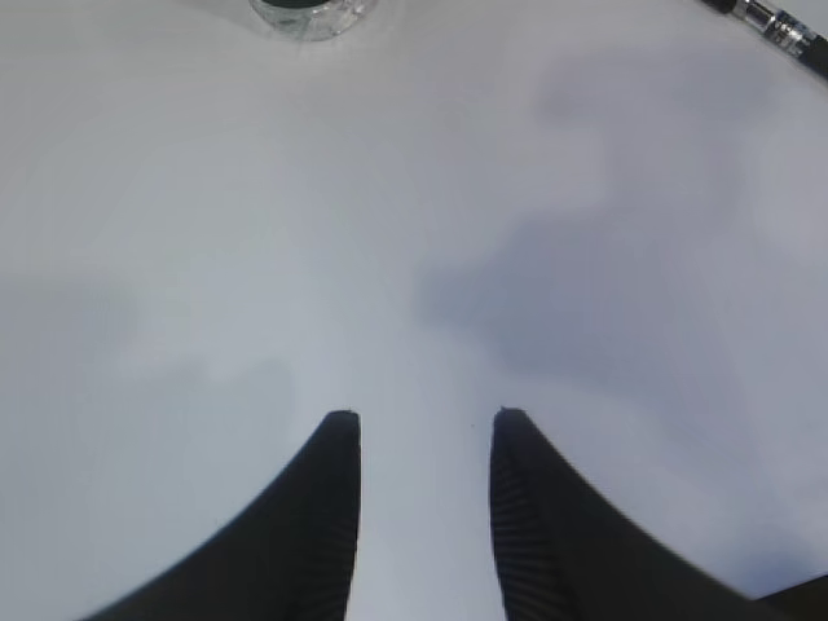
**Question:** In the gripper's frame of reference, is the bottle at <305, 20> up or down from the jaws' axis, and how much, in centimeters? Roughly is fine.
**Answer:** 8 centimeters up

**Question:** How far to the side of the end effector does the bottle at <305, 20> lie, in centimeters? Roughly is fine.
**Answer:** 5 centimeters to the left

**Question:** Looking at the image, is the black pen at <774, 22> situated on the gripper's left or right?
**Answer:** right

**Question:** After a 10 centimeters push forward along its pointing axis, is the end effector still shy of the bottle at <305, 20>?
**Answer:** yes

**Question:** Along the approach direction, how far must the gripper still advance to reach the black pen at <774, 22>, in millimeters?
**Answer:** 201 millimeters

